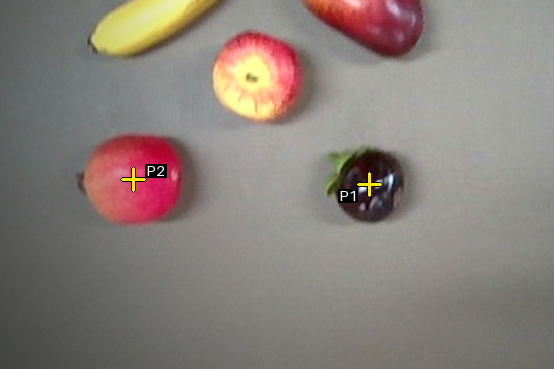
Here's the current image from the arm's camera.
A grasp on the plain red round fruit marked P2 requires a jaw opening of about eight centimetres.
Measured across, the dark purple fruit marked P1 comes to five centimetres.
